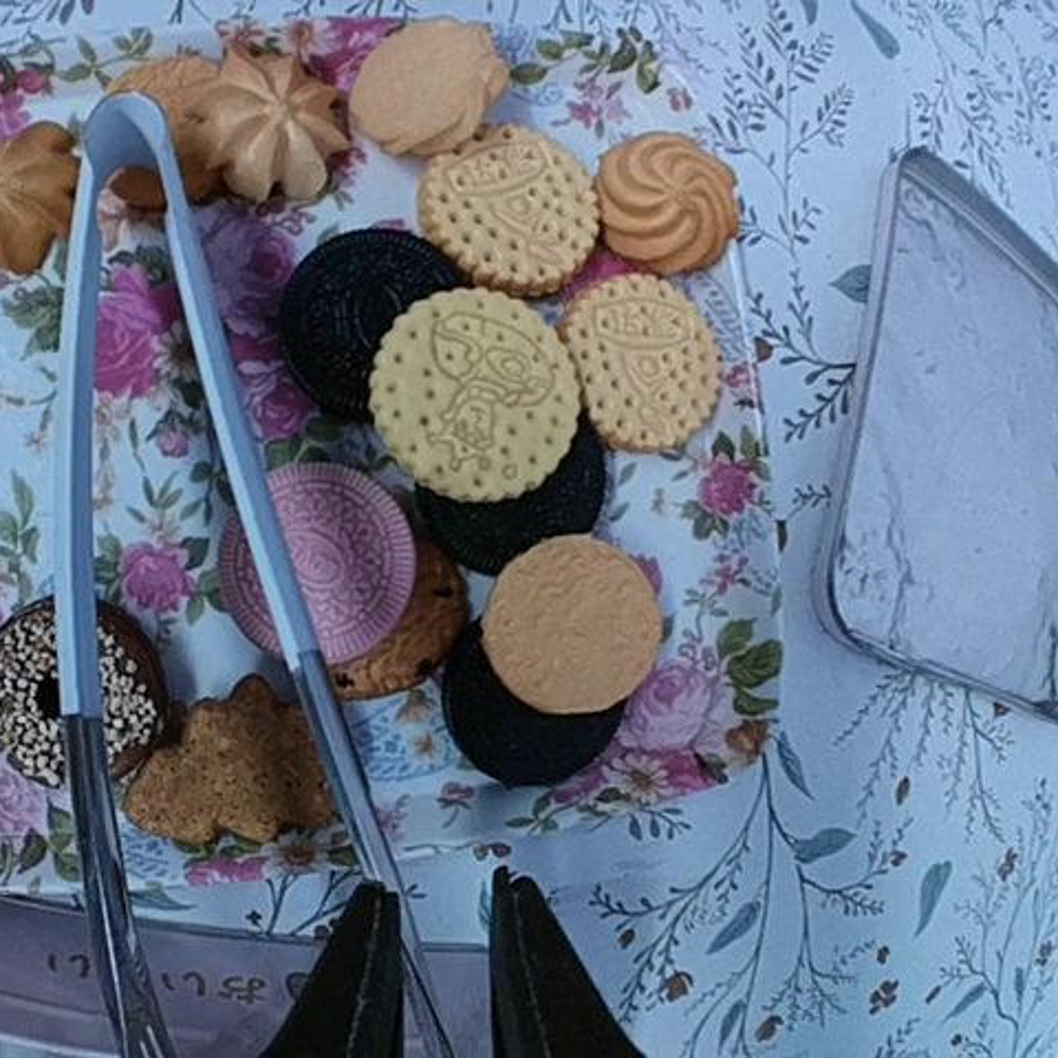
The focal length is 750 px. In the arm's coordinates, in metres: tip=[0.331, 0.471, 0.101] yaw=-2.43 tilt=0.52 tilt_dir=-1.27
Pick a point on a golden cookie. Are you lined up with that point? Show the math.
Golden cookie: pixel (472, 386)
Where the gripper would land: (365, 753)
Error right in the picture ~ 0.024 m
Error up in the picture ~ 0.084 m
Picture right, in the arm's axes = (cos(yaw), sin(yaw)) = (cos(-2.43), sin(-2.43)) = (-0.757, -0.653)
Picture up, in the arm's axes = (-sin(yaw), cos(yaw)) = (0.653, -0.757)
Move = error right * picture right + error up * picture up = 0.024 * (-0.757, -0.653) + 0.084 * (0.653, -0.757) = (0.037, -0.079) m
New position = tip + move = (0.331, 0.471) + (0.037, -0.079) = (0.368, 0.392) m
Length of the move = sqrt(0.037**2 + (-0.079)**2) = 0.087 m
Lined up (within 0.02 m)? 0.087 >= 0.02, so no
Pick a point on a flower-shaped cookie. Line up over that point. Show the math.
Flower-shaped cookie: pixel (267, 131)
Where the gripper would land: (365, 753)
Error right in the picture ~ -0.023 m
Error up in the picture ~ 0.148 m
Picture right, in the arm's axes = (cos(yaw), sin(yaw)) = (cos(-2.43), sin(-2.43)) = (-0.757, -0.653)
Picture up, in the arm's axes = (-sin(yaw), cos(yaw)) = (0.653, -0.757)
Move = error right * picture right + error up * picture up = -0.023 * (-0.757, -0.653) + 0.148 * (0.653, -0.757) = (0.114, -0.097) m
New position = tip + move = (0.331, 0.471) + (0.114, -0.097) = (0.445, 0.374) m
Length of the move = sqrt(0.114**2 + (-0.097)**2) = 0.150 m
Lined up before moving (within 0.02 m)? 0.150 >= 0.02, so no
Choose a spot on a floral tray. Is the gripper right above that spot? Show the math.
Floral tray: pixel (688, 512)
Where the gripper would land: (365, 753)
Error right in the picture ~ 0.090 m
Error up in the picture ~ 0.057 m
Picture right, in the arm's axes = (cos(yaw), sin(yaw)) = (cos(-2.43), sin(-2.43)) = (-0.757, -0.653)
Picture up, in the arm's axes = (-sin(yaw), cos(yaw)) = (0.653, -0.757)
Move = error right * picture right + error up * picture up = 0.090 * (-0.757, -0.653) + 0.057 * (0.653, -0.757) = (-0.031, -0.102) m
New position = tip + move = (0.331, 0.471) + (-0.031, -0.102) = (0.300, 0.369) m
Length of the move = sqrt((-0.031)**2 + (-0.102)**2) = 0.107 m
Lined up (within 0.02 m)? 0.107 >= 0.02, so no
